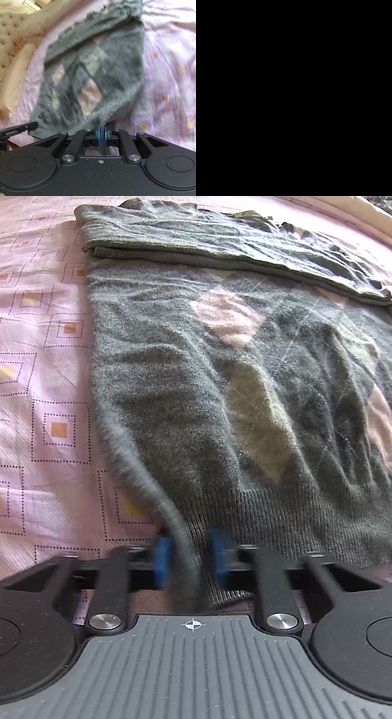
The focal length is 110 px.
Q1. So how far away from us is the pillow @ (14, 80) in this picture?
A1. 67.5 cm

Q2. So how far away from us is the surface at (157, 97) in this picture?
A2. 16.6 cm

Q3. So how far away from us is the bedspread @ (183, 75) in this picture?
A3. 14.5 cm

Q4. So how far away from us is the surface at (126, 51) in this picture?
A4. 22.1 cm

